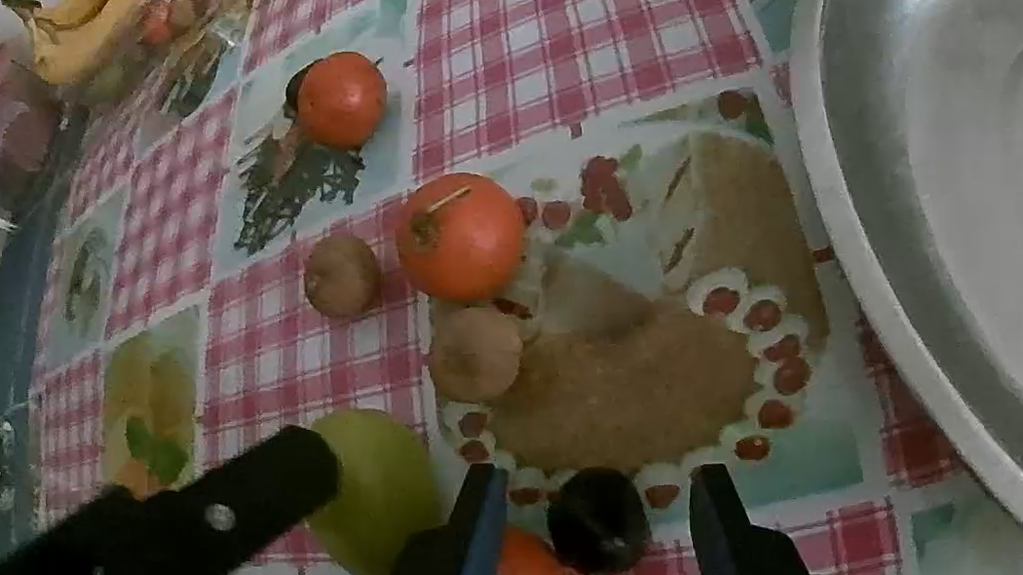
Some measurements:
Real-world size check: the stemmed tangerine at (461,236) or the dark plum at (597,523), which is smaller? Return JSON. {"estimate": "dark plum"}
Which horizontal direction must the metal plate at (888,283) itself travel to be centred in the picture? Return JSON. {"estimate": "left"}
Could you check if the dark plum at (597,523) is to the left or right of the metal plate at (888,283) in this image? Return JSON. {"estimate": "left"}
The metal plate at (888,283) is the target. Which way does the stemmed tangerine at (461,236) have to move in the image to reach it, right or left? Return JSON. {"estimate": "right"}
